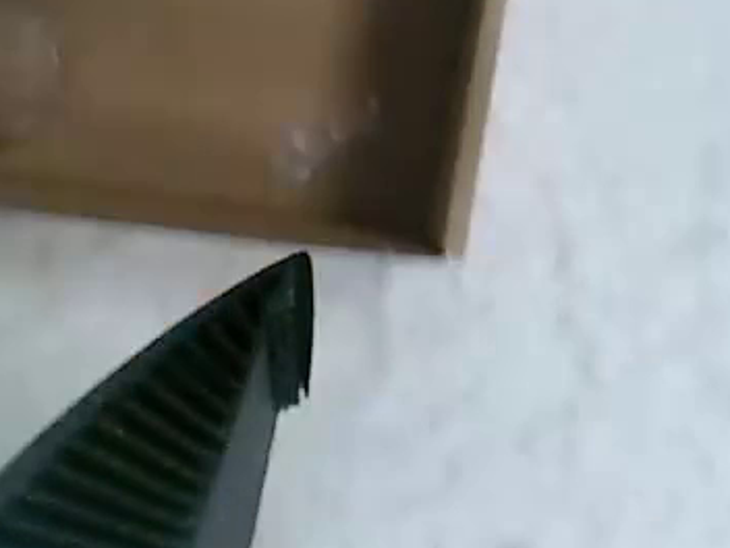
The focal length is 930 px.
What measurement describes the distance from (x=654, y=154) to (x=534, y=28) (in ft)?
0.148

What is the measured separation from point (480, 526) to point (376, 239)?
79 mm

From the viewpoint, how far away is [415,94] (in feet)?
0.785

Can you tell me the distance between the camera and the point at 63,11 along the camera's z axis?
242 mm

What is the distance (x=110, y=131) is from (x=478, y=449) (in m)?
0.125

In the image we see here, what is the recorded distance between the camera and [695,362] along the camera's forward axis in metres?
0.240

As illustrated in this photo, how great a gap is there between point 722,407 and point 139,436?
0.181m

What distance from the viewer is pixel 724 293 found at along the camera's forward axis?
0.239 metres

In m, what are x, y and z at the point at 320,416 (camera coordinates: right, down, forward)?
(-0.011, 0.036, 0.244)

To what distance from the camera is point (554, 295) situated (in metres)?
0.242

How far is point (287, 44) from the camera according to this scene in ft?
0.787

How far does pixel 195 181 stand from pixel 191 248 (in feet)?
0.057

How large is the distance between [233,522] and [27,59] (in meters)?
0.176

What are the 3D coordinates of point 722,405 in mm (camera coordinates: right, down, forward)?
(91, 33, 240)

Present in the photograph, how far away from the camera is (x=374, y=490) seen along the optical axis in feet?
0.803

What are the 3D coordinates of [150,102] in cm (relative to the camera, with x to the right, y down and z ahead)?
(-5.6, -4.5, 24.2)

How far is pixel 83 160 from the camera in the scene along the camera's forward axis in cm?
24.3

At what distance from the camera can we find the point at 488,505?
245mm
